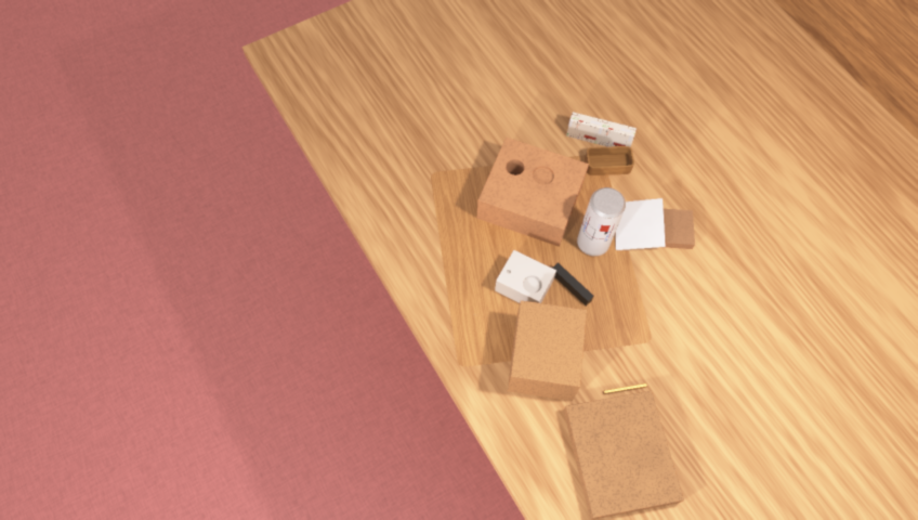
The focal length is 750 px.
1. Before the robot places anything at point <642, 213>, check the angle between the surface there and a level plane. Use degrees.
18
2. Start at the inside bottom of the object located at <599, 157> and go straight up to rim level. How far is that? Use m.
0.022
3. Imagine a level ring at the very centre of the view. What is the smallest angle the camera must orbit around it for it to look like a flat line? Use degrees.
64
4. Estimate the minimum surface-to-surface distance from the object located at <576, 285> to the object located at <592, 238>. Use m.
0.051
